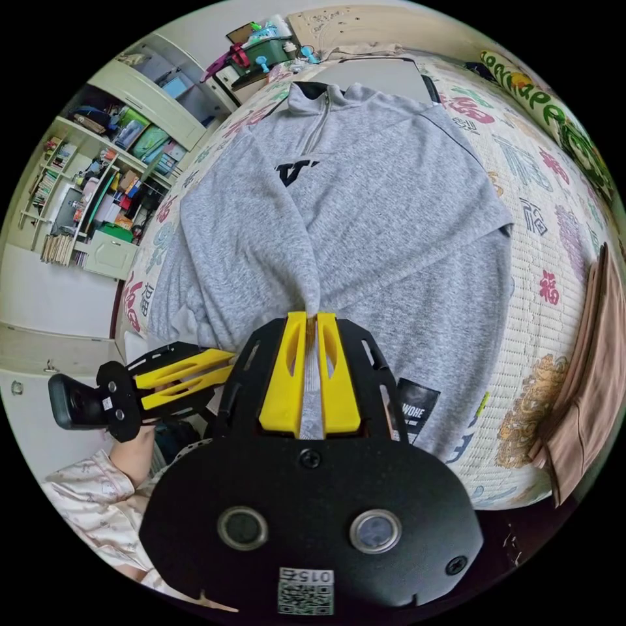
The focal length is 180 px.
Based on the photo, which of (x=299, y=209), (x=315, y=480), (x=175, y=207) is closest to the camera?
(x=315, y=480)

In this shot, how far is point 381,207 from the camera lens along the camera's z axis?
26.2 centimetres

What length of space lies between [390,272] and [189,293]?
39.1 centimetres

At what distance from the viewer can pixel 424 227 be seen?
0.773 ft

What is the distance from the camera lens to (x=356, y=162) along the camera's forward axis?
28.7 centimetres

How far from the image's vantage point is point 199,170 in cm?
58.0

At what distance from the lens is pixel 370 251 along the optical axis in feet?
0.86

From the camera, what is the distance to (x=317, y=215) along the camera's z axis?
0.29m

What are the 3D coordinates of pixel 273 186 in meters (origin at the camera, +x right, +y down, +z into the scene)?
(-0.083, -0.275, 0.321)

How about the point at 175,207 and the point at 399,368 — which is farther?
the point at 175,207

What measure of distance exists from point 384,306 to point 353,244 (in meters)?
0.11

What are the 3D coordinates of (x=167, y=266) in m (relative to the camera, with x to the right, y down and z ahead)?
(-0.482, -0.173, 0.483)

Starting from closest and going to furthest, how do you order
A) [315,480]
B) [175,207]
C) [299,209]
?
[315,480] < [299,209] < [175,207]

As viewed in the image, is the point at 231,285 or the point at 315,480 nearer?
the point at 315,480

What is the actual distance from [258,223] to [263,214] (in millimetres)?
21

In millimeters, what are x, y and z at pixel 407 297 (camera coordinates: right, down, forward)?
(134, -30, 241)

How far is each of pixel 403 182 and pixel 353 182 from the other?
3.64 inches

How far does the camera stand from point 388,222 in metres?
0.26

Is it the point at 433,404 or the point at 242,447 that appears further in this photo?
the point at 433,404

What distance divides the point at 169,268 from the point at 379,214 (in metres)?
0.61

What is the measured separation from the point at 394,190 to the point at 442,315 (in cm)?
22.5

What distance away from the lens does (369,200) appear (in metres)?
0.27

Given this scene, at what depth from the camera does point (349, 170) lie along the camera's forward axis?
287 mm
